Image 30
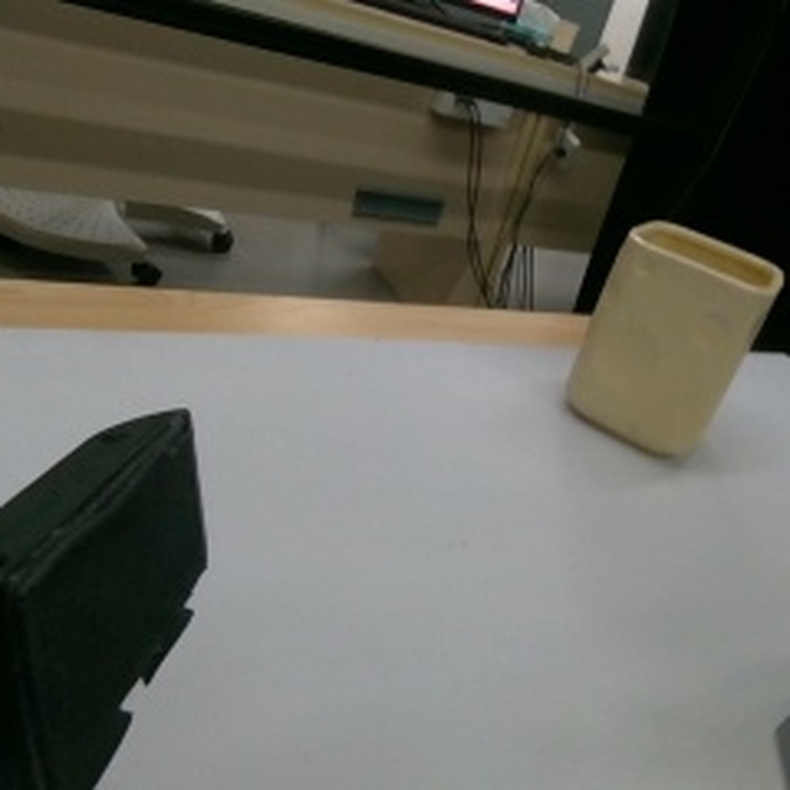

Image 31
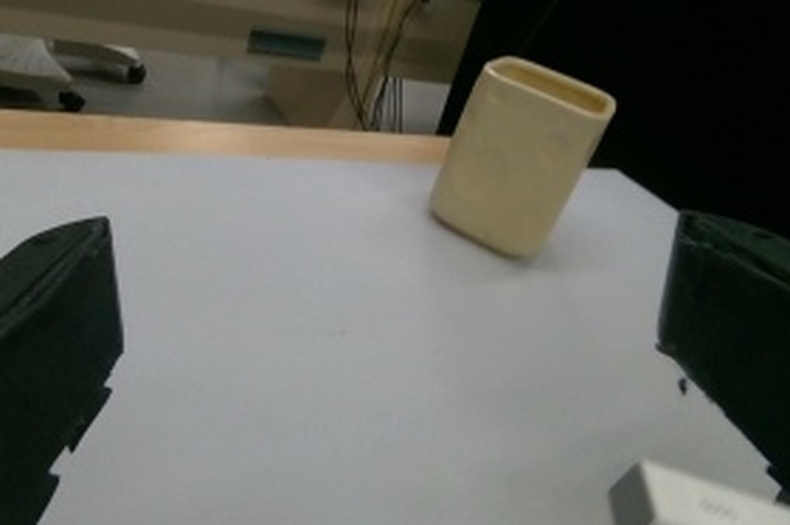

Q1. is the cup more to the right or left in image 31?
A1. right

